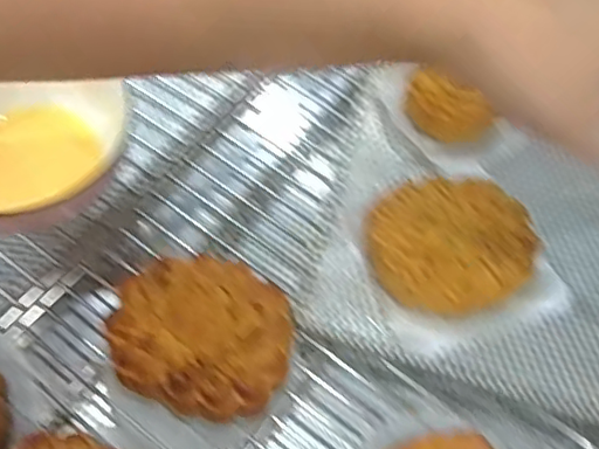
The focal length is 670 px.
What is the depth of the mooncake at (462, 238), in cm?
35.7
